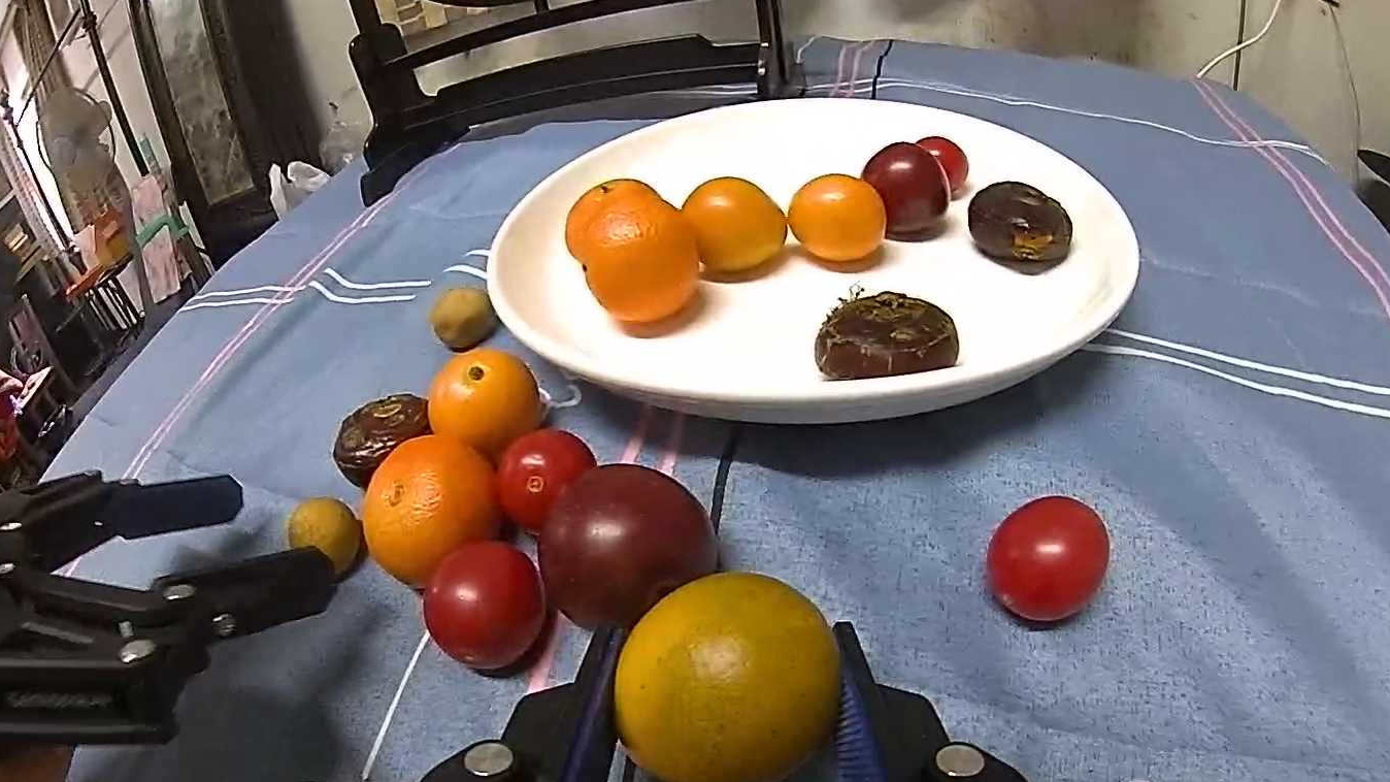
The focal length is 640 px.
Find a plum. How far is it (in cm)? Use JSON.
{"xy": [628, 544], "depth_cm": 13.2}
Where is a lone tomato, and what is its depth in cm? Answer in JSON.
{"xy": [1049, 557], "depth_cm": 12.6}
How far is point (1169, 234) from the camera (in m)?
0.24
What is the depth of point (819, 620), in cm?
10.5
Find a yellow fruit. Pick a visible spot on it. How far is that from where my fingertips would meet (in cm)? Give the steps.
Where the fingertips would meet: pixel (731, 654), depth ≈ 12.9 cm
Yellow fruit: pixel (726, 683), depth ≈ 9.2 cm
Ahead = object depth - fingertip depth = 9.2 - 12.9 = -3.7 cm
Right of the fingertips ≈ -0.1 cm
Down from the fingertips ≈ -0.6 cm
Distance = sqrt(ahead^2 + right^2 + down^2) = sqrt((-3.7)^2 + (-0.1)^2 + (-0.6)^2) = 3.7 cm
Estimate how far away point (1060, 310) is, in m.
0.20
